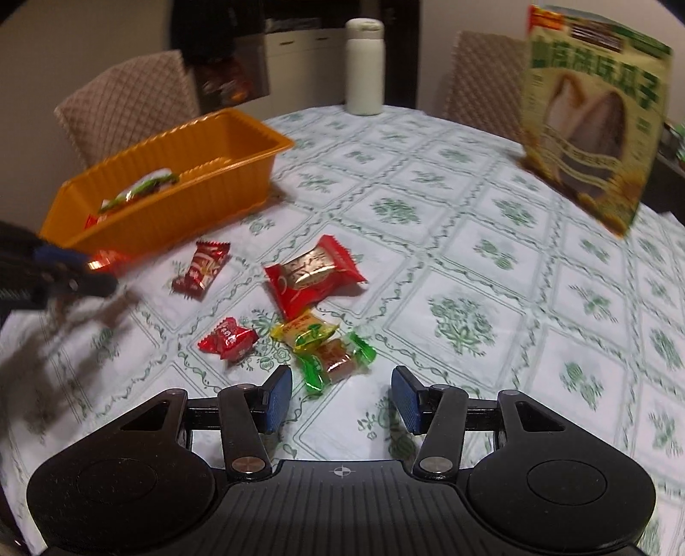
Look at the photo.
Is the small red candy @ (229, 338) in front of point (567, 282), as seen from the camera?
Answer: Yes
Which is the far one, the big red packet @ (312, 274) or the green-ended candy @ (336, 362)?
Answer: The big red packet
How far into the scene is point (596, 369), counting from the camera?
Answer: 172 mm
